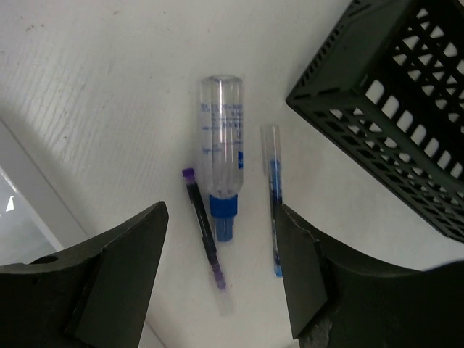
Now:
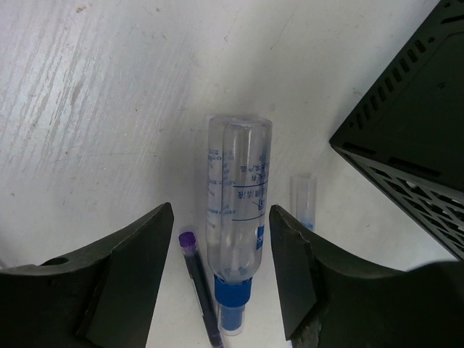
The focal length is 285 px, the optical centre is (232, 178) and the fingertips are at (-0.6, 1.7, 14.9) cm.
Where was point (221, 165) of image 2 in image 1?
[210, 115]
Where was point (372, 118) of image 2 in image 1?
[310, 77]
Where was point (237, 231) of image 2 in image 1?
[224, 159]
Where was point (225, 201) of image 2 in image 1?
[214, 141]
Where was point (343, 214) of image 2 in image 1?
[302, 157]
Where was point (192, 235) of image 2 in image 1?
[192, 169]
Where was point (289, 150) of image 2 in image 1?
[257, 107]
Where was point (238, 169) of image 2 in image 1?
[222, 113]
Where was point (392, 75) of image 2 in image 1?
[321, 50]
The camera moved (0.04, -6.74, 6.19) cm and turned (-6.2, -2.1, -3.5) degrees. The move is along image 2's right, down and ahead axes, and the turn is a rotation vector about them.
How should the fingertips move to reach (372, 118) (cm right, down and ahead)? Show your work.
In image 1: (310, 77)
Lens distortion: small
Corrected for the turn = (310, 77) rotated by (6.2, 2.1, 3.5) degrees = (333, 45)
Disparity in y = 45 - 118 = -73 px
Pixels from centre = 45 - 178 = -133 px
Depth = (focal length × move down - pixels from centre × move ahead) / disparity = (285 × (-6.74) - (-133) × 6.19) / (-73) = (-1920.9 - (-823.27)) / (-73) = -1097.63 / (-73) = 15.0 cm
Right of the camera = (x - centre x) × depth / focal length = (372 - 232) × 15.0 / 285 = 7.4 cm
Down from the camera = (y - centre y) × depth / focal length = (118 - 178) × 15.0 / 285 = -3.2 cm
Offset = (right, down, depth) - fingertips = (7.4, -3.2, 15.0) - (-0.6, 1.7, 14.9) = (8.0, -4.9, 0.1) cm
Would the fingertips close on that exact spot? no
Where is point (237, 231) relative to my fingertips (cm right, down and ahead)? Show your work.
In image 1: (224, 159)
Lens distortion: small
Corrected for the turn = (224, 159) rotated by (6.2, 2.1, 3.5) degrees = (237, 128)
Disparity in y = 128 - 231 = -103 px
Pixels from centre = 128 - 178 = -50 px
Depth = (focal length × move down - pixels from centre × move ahead) / disparity = (285 × (-6.74) - (-50) × 6.19) / (-103) = (-1920.9 - (-309.5)) / (-103) = -1611.4 / (-103) = 15.6 cm
Right of the camera = (x - centre x) × depth / focal length = (237 - 232) × 15.6 / 285 = 0.3 cm
Down from the camera = (y - centre y) × depth / focal length = (231 - 178) × 15.6 / 285 = 2.9 cm
Offset = (right, down, depth) - fingertips = (0.3, 2.9, 15.6) - (-0.6, 1.7, 14.9) = (0.9, 1.2, 0.7) cm
Would the fingertips close on that exact spot? maybe
